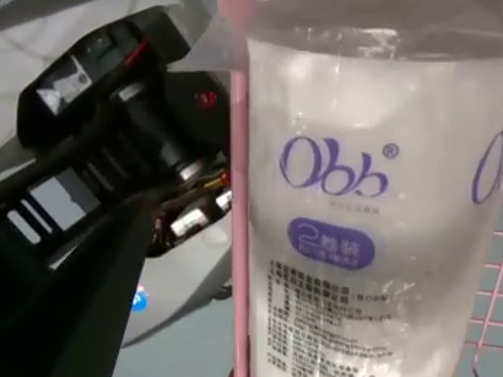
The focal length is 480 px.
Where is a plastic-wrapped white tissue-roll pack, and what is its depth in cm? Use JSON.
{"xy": [389, 47], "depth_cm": 10.4}
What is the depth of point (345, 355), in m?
0.142
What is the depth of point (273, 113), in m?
0.122
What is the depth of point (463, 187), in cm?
12.1
